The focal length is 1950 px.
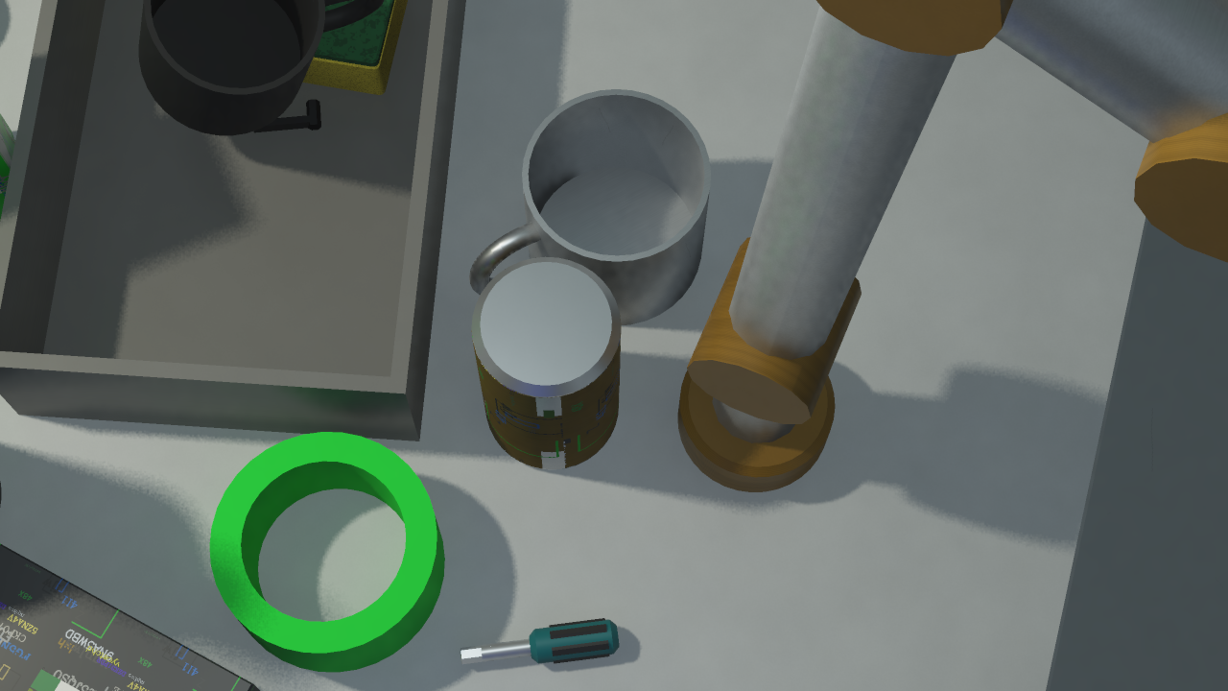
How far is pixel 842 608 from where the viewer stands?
941mm

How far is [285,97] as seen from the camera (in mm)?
945

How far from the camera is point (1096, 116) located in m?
1.030

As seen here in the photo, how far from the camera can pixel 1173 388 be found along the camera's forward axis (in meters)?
1.733

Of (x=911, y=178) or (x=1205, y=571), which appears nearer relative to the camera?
(x=911, y=178)

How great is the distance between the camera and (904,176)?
1018 millimetres

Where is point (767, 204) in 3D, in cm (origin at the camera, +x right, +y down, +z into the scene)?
(5.5, -5.1, 70.7)

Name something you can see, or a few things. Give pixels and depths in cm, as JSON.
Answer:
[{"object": "screwdriver", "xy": [553, 644], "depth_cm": 91.7}, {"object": "can", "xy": [549, 361], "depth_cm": 85.3}]

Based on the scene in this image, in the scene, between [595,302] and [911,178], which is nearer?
[595,302]

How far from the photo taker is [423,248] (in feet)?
3.054

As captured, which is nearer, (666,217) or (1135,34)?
(1135,34)

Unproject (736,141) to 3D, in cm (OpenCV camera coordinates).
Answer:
(6.4, -10.7, 102.4)

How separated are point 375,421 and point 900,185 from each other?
299 mm

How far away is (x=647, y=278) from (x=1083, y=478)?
238 mm

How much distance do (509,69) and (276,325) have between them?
0.610ft

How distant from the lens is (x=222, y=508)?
2.973 feet

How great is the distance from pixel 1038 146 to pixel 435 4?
0.323m

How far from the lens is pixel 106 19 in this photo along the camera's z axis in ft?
3.422
